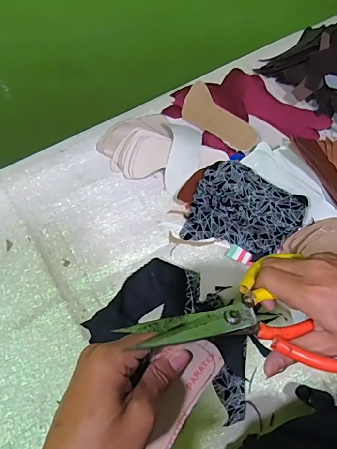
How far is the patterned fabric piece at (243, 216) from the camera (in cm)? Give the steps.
Edge pixels: (195, 189), (302, 226)
True span ≈ 18.5 cm
Span in the image = √((302 − 195)² + (226 − 189)²) = 113 px
Focal length ≈ 380 px
Distance = focal length × true span / span in the image = 380 × 18.5 / 113 = 62.2 cm
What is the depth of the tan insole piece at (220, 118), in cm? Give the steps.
Edge pixels: (187, 94), (249, 151)
True span ≈ 15.4 cm
Span in the image = √((249 − 187)² + (151 − 94)²) = 84 px
Distance = focal length × true span / span in the image = 380 × 15.4 / 84 = 69.7 cm
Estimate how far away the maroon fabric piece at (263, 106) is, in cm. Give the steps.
Edge pixels: (222, 81), (318, 137)
True span ≈ 21.8 cm
Span in the image = √((318 − 222)² + (137 − 81)²) = 111 px
Distance = focal length × true span / span in the image = 380 × 21.8 / 111 = 74.6 cm
